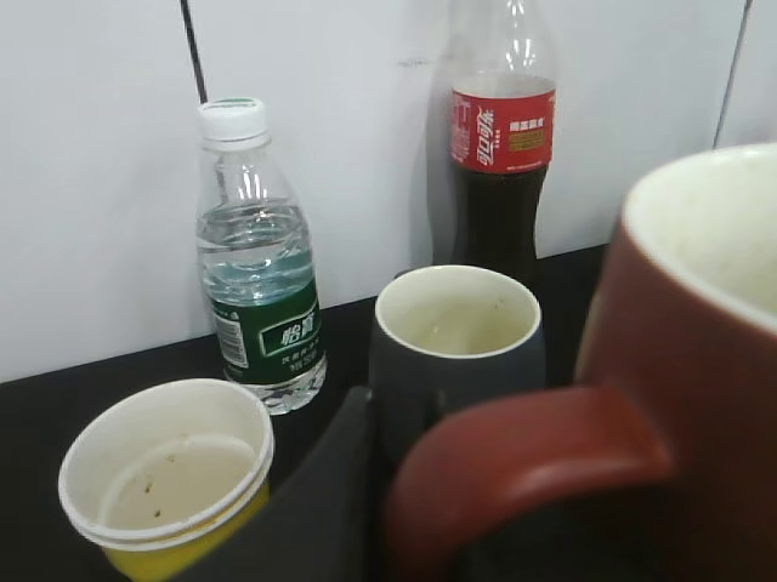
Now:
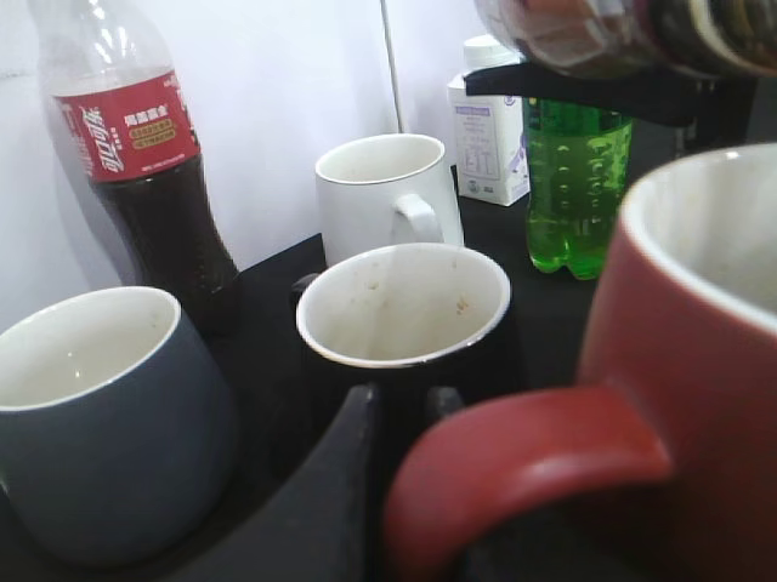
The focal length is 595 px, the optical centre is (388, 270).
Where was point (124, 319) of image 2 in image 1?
[476, 297]
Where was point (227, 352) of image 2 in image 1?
hidden
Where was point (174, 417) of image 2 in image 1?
[523, 399]
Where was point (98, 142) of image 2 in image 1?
[481, 138]
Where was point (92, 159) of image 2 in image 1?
[469, 150]
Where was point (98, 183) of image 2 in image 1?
[461, 169]
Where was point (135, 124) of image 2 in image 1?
[516, 130]
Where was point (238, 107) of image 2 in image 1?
[576, 115]
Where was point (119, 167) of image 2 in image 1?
[489, 162]
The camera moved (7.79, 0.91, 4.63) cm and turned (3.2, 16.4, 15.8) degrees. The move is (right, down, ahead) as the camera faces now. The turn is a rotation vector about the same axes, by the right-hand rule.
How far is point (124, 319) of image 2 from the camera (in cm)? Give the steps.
Same point in image 1: (476, 297)
Lens distortion: small
Without the rotation = (476, 297) rotated by (-3.2, -16.4, -15.8) degrees = (315, 329)
Disparity in x = 315 - 124 = 191 px
Pixels from centre = 315 - 388 = -73 px
Depth = (focal length * move right - pixels from centre * move ahead) / disparity = (595 * 7.79 - (-73) * 4.63) / 191 = (4635.05 - (-337.99)) / 191 = 4973.04 / 191 = 26.0 cm
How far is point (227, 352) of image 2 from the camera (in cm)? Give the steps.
Same point in image 1: hidden, so can't triangulate
Estimated depth ~ 34.4 cm
